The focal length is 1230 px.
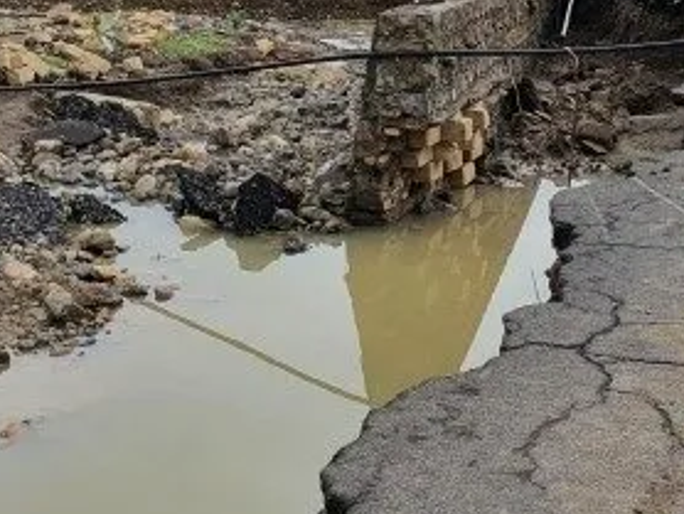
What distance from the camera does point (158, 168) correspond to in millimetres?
8843

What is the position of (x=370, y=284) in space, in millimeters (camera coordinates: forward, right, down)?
(7015, 164, 149)

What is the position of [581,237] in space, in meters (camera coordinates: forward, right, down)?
(5.76, 1.13, -0.09)

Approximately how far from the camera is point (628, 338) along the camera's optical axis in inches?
176

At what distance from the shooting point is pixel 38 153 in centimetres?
908

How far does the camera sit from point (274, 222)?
7709 mm

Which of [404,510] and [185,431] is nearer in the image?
[404,510]

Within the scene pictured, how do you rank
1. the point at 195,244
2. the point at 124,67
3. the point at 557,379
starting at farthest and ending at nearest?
the point at 124,67, the point at 195,244, the point at 557,379

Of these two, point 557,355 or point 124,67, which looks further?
point 124,67

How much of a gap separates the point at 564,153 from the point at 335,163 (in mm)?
2031

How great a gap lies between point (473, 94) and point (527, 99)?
1.98m

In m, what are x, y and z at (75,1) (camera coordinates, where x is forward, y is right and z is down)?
(19.59, -4.14, -4.01)

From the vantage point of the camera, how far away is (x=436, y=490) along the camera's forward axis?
356cm

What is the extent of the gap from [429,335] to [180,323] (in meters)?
1.26

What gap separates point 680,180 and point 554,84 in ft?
17.6

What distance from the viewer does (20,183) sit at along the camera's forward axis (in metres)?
7.85

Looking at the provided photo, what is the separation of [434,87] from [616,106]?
3988 mm

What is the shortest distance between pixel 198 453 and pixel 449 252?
2.91 meters

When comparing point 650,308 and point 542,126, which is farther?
point 542,126

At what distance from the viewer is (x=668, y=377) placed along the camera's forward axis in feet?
13.5

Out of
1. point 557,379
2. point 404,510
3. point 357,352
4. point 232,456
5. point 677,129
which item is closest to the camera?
point 404,510

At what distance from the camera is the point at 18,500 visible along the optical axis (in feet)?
15.4

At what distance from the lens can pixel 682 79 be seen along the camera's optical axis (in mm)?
11489
